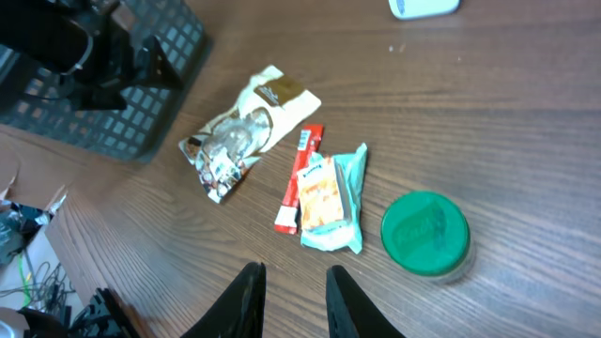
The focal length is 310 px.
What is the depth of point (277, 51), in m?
0.567
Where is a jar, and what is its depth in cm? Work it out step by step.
Pixel: (426, 235)
Edges: (401, 266), (458, 209)
Span in pixels = √((458 − 401)² + (266 − 209)²) = 81 px
Real span ≈ 6.1 cm
Depth = focal length × real span ÷ span in pixels = 310 × 6.1 ÷ 81 = 23.3 cm
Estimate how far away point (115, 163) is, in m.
0.741
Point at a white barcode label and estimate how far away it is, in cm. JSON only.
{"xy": [305, 132], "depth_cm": 44.1}
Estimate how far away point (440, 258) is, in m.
0.223
